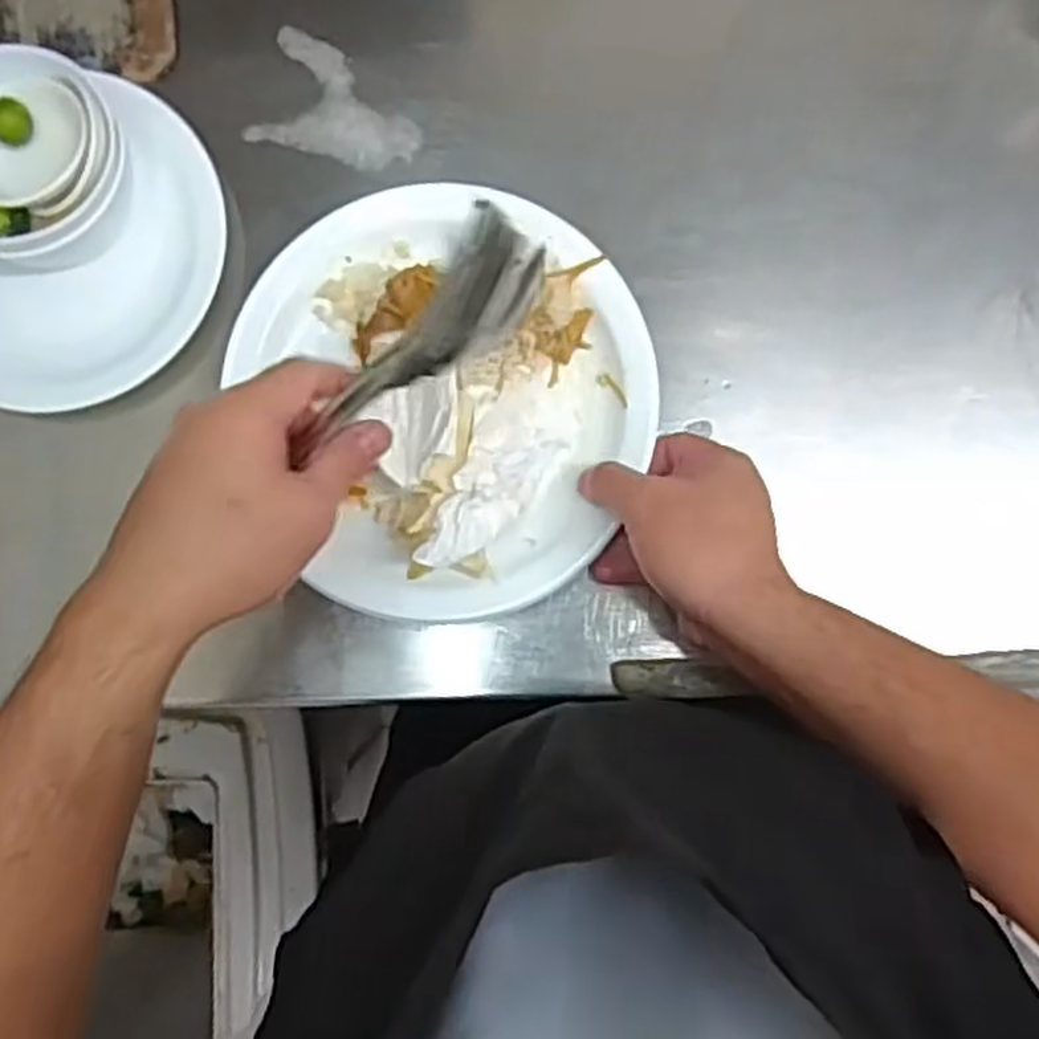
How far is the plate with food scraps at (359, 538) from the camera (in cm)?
51.3
